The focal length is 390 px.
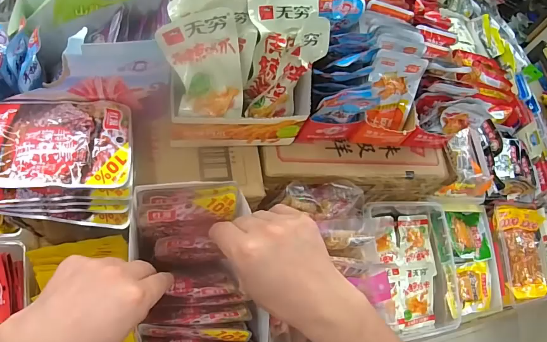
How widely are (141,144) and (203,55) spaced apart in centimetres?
13.5

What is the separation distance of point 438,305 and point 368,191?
0.226m

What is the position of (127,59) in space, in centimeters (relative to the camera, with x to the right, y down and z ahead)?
(-12.6, -10.3, 32.1)

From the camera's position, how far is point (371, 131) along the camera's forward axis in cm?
46.3

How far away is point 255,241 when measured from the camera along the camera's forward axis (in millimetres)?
292

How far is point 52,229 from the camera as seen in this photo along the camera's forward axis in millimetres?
439

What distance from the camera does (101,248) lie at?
0.399m

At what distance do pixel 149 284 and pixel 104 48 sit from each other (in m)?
0.204

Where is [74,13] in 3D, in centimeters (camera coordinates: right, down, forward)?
(-19.6, -17.1, 34.2)

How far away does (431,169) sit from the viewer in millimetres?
516

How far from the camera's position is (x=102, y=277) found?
0.819ft

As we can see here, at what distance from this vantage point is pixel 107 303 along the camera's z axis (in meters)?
0.241

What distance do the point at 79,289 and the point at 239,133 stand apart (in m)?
0.233

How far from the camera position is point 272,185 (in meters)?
0.439

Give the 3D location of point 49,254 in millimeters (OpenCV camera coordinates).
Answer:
(-247, 90, 373)

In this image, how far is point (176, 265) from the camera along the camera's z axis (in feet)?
1.360

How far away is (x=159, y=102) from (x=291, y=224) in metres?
0.208
